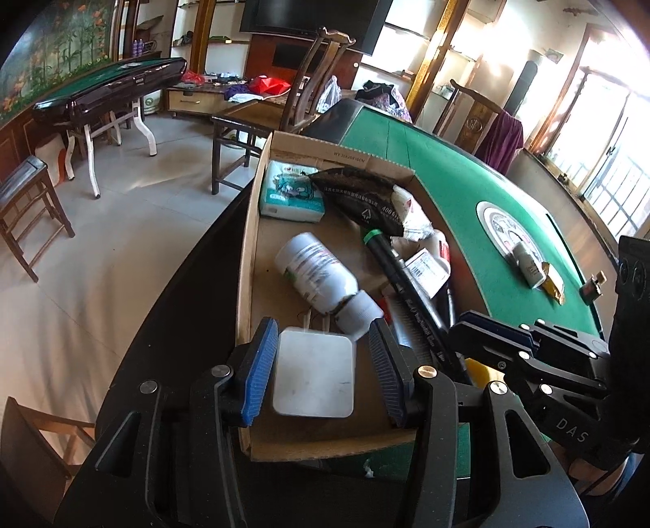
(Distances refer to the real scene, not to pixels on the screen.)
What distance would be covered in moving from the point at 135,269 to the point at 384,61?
7.808ft

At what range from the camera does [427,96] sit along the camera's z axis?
1.67 metres

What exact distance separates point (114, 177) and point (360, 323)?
1.93 meters

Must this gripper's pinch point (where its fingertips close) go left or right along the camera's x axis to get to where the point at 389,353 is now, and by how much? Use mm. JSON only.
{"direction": "right", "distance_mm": 27}

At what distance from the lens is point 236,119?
1.00 metres

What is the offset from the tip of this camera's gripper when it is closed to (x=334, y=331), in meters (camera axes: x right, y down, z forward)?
(0.009, 0.010, 0.034)

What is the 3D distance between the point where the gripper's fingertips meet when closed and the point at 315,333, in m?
0.01

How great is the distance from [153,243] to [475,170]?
1.35 m

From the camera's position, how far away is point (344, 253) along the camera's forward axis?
225mm

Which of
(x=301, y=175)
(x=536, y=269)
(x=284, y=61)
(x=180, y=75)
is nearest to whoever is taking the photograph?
(x=301, y=175)

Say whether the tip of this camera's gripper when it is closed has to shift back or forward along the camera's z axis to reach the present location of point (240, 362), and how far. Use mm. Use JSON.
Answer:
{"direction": "back", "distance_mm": 45}

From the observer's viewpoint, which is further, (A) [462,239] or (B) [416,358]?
(A) [462,239]

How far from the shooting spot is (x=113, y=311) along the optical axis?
2.522 ft

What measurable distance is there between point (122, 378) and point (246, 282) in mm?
116

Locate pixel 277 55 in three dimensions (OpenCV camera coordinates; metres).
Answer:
(-0.416, -1.971, 1.703)

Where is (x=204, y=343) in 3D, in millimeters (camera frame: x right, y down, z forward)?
(-81, 54, 154)

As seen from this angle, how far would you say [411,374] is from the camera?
7.9 centimetres

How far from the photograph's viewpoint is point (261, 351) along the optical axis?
9.4cm

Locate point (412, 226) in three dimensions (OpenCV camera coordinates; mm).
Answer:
(73, -32, 189)

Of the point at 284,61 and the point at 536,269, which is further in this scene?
the point at 284,61

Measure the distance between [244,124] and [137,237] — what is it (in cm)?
76.8

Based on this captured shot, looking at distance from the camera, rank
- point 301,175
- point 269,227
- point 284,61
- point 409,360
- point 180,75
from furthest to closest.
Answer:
1. point 284,61
2. point 180,75
3. point 301,175
4. point 269,227
5. point 409,360

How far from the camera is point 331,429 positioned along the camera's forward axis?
132 millimetres

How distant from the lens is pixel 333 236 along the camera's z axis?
0.767 feet

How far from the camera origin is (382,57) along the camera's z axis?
5.167 feet

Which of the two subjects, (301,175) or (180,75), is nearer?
(301,175)

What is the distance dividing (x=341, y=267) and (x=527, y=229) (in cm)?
59.2
